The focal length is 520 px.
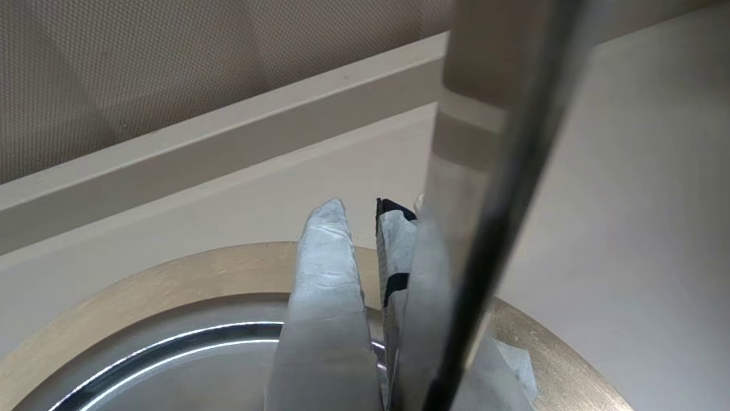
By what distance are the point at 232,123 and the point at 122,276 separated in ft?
0.275

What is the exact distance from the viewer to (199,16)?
223mm

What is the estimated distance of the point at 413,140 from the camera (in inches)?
10.32

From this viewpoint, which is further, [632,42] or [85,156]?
[632,42]

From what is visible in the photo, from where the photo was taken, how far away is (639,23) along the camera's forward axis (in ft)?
0.955

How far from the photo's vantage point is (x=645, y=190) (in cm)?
24.4

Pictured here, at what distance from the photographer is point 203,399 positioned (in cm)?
19.0

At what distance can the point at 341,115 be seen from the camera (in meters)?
0.255

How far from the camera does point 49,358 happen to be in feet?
0.635

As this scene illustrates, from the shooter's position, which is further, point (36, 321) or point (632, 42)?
point (632, 42)

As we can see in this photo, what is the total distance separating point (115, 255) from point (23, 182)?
5.0 cm

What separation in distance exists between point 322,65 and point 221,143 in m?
0.068

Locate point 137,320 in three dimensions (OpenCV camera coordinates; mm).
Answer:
(-93, 47, 204)

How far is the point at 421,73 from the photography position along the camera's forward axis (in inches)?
10.12

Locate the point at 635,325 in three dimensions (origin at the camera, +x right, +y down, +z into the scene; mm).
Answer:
(105, 47, 209)

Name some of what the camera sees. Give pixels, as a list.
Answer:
- ladle handle (492, 215)

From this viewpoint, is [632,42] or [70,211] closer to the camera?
[70,211]

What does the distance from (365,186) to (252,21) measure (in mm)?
90
